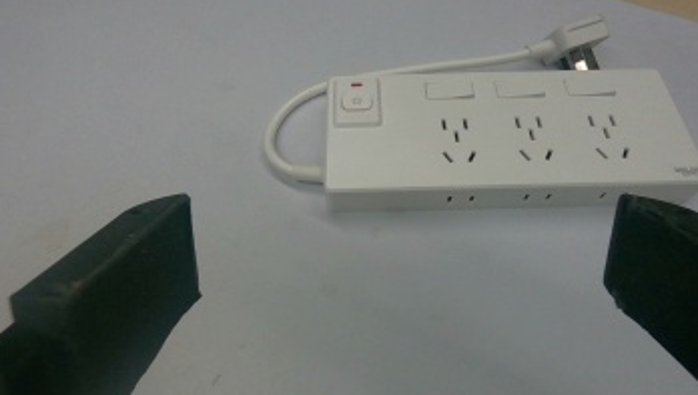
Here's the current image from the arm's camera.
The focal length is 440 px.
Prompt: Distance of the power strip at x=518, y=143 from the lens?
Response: 9.8 inches

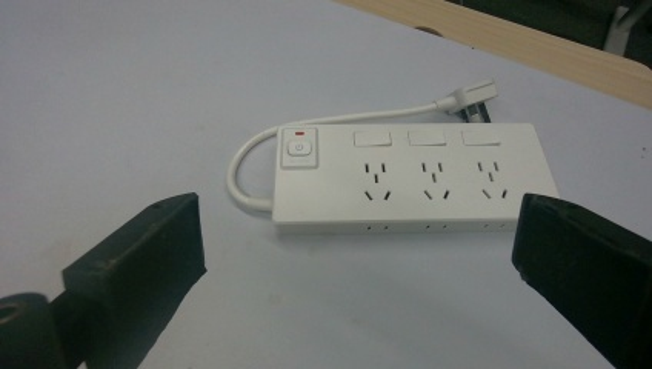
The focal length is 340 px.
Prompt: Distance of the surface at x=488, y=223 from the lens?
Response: 9.6 inches

